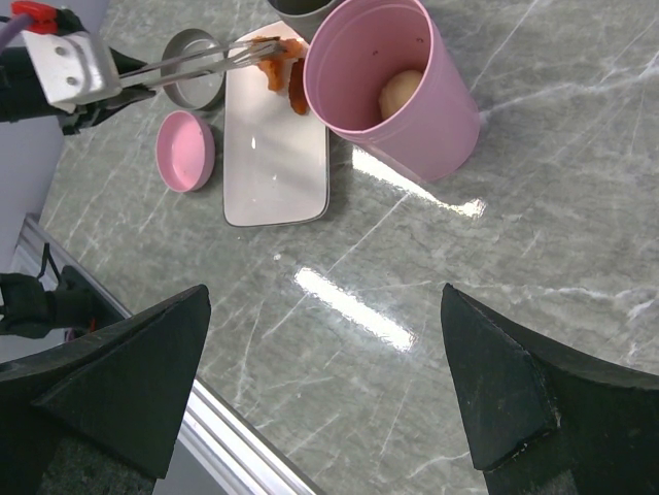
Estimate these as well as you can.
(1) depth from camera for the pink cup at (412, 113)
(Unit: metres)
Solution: approximately 0.279 metres
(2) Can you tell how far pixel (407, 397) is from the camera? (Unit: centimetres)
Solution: approximately 41.1 centimetres
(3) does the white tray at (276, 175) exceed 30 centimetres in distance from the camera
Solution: yes
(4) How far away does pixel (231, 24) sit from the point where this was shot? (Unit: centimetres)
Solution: approximately 57.8 centimetres
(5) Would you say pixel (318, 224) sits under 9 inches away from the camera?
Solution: no
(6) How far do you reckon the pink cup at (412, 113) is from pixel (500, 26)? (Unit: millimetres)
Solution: approximately 202 millimetres
